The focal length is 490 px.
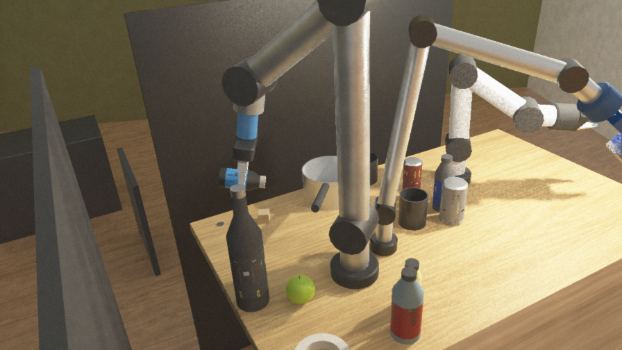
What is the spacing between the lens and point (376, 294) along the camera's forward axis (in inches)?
44.01

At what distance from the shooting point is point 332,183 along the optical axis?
138.3cm

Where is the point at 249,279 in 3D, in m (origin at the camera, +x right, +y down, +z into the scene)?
(-0.132, 0.224, 1.040)

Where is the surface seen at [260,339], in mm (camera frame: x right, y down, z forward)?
(-105, 344, 1017)

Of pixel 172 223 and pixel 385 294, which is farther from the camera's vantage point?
pixel 172 223

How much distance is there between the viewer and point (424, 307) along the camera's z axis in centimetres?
107.5

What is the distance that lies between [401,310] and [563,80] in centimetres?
54.7

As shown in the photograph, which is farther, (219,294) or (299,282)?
(219,294)

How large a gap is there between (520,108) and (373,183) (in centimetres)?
48.1

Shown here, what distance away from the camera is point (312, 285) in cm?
108.8

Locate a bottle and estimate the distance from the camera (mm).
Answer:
(246,255), 1010 mm

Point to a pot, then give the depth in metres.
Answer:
(321, 173), 1.551 metres

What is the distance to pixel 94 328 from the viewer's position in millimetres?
592

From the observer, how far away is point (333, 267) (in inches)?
45.36

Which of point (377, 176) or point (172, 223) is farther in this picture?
point (172, 223)

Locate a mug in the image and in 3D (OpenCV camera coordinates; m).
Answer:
(412, 210), at (0.271, 0.095, 1.294)

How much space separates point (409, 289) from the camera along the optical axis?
36.67 inches

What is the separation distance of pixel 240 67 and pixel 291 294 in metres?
0.503

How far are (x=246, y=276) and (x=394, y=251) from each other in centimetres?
40.4

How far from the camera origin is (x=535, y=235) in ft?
4.206
